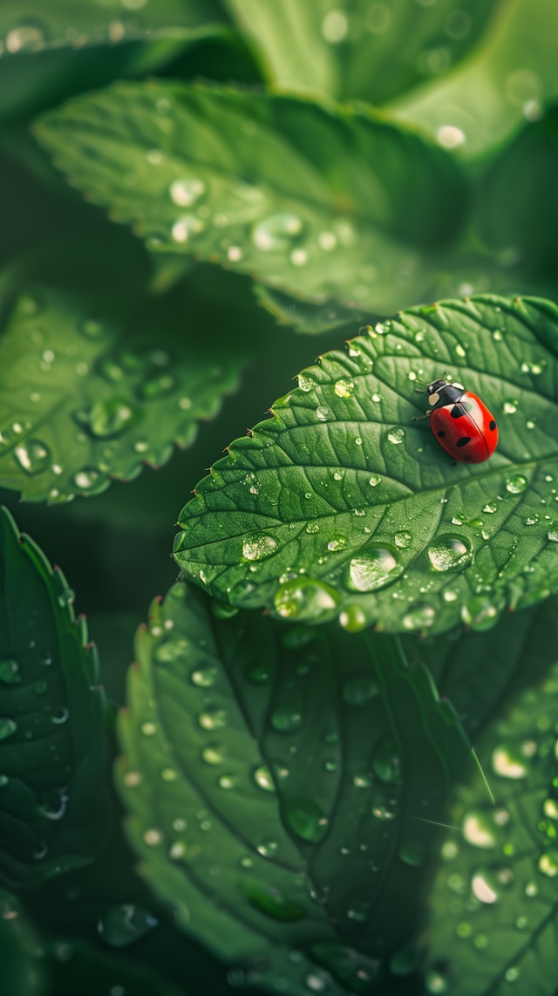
Operator: Tell me which of the spot at pixel (221, 218) and the water droplet at pixel (306, 600) is more distant from the lens.
[A] the spot at pixel (221, 218) [B] the water droplet at pixel (306, 600)
Robot: [A]
Operator: Range to the green leaf at pixel (266, 187)?
[A] 3.2 cm [B] 1.8 cm [C] 10.0 cm [D] 5.6 cm
Robot: [C]
Operator: what is distance of the spot at pixel (242, 450) to the camera
[A] 4.6 cm [B] 1.6 cm [C] 2.7 cm [D] 7.9 cm
Robot: [D]
Operator: Give the depth of the spot at pixel (152, 127) relative to the camera.
[A] 9.8 cm [B] 19.5 cm [C] 77.6 cm [D] 38.9 cm
Robot: [A]
Operator: How far off is the spot at pixel (15, 665) from whoever took this picture?
[A] 8.0 cm [B] 17.2 cm
Robot: [A]
